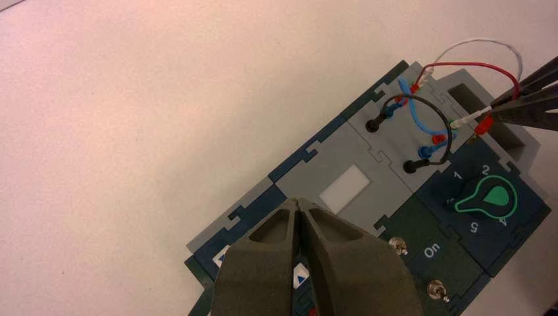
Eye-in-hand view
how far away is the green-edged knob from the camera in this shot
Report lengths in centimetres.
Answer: about 26.6 centimetres
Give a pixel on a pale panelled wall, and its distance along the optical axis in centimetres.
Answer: pale panelled wall not found
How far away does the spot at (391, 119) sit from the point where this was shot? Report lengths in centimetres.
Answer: about 29.7 centimetres
